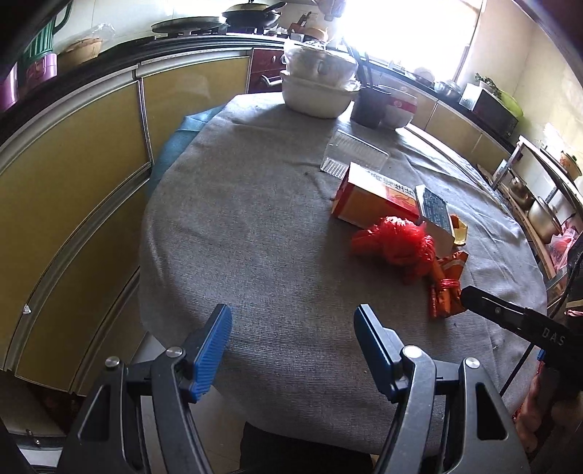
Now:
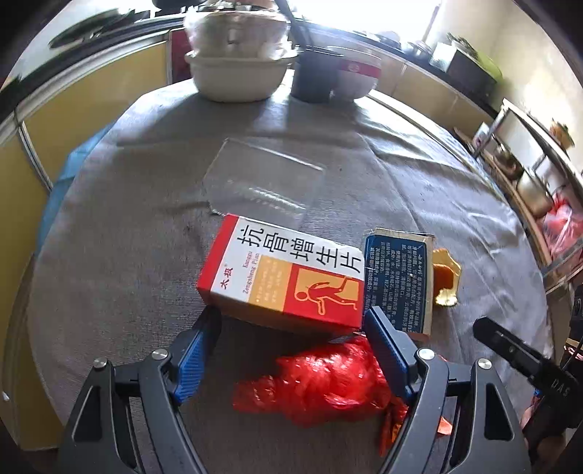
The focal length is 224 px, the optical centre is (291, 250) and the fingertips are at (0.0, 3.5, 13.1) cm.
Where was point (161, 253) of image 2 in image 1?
[290, 181]
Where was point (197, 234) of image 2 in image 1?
[312, 177]
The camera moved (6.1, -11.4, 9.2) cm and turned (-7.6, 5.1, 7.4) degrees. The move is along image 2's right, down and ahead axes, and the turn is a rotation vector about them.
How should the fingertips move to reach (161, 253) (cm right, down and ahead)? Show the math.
In image 1: (290, 181)
Lens distortion: large, but it has little effect on this depth
Without the rotation = (290, 181) rotated by (7.6, -5.1, -7.4) degrees = (258, 148)
Parallax in y = 148 - 253 = -105 px
Pixels from centre = 148 - 250 = -102 px
Depth = (focal length * move down - pixels from centre * move ahead) / parallax = (224 * (-11.4) - (-102) * 9.2) / (-105) = (-2553.6 - (-938.4)) / (-105) = -1615.2 / (-105) = 15.4 cm
Right of the camera ≈ -10.1 cm
Down from the camera ≈ 0.2 cm
Offset = (right, down, depth) - fingertips = (-10.1, 0.2, 15.4) - (0.0, 3.5, 13.1) = (-10.1, -3.3, 2.3) cm
If I closed now, would that point be between the fingertips? no
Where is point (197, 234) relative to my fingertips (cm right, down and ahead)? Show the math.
In image 1: (312, 177)
Lens distortion: small
Without the rotation = (312, 177) rotated by (7.6, -5.1, -7.4) degrees = (281, 142)
Parallax in y = 142 - 234 = -92 px
Pixels from centre = 142 - 250 = -108 px
Depth = (focal length * move down - pixels from centre * move ahead) / parallax = (224 * (-11.4) - (-108) * 9.2) / (-92) = (-2553.6 - (-993.6)) / (-92) = -1560 / (-92) = 17.0 cm
Right of the camera ≈ -7.6 cm
Down from the camera ≈ -1.3 cm
Offset = (right, down, depth) - fingertips = (-7.6, -1.3, 17.0) - (0.0, 3.5, 13.1) = (-7.6, -4.8, 3.9) cm
If I closed now, would that point be between the fingertips? no
